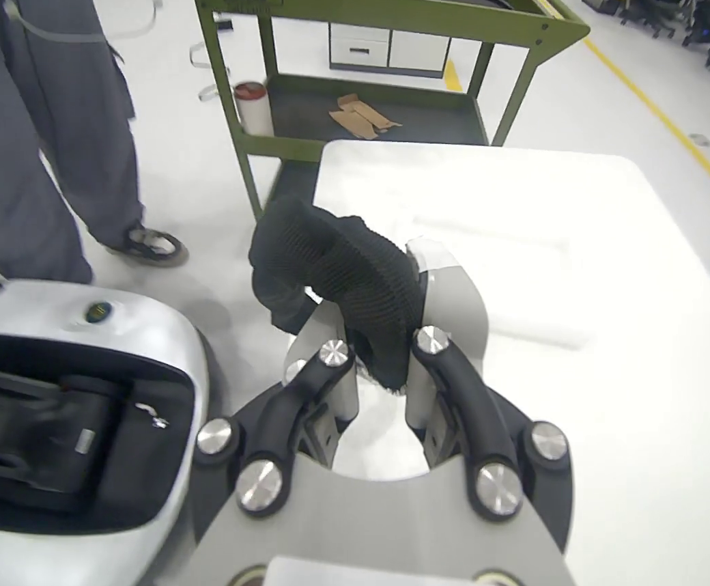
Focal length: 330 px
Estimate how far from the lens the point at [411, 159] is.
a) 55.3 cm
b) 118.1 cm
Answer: a
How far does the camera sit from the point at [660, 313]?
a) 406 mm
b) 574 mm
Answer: a
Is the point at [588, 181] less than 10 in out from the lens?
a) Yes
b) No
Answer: b
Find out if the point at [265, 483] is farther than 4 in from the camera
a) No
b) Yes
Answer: a
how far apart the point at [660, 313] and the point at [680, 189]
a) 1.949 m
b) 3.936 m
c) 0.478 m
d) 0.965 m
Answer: a
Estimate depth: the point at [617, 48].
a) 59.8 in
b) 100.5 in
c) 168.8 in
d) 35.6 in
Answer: b
